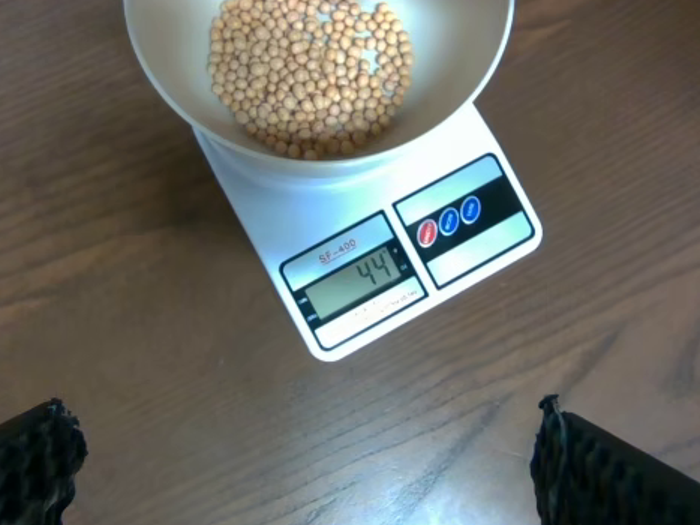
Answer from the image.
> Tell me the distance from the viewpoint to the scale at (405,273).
10.9 in
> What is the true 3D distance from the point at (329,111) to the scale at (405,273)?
3.8 in
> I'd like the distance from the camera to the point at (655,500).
2.8 in
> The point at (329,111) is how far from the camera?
10.1 in
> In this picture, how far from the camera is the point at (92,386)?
10.6 in
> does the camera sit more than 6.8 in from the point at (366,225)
yes
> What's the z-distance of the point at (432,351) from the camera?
11.3 in
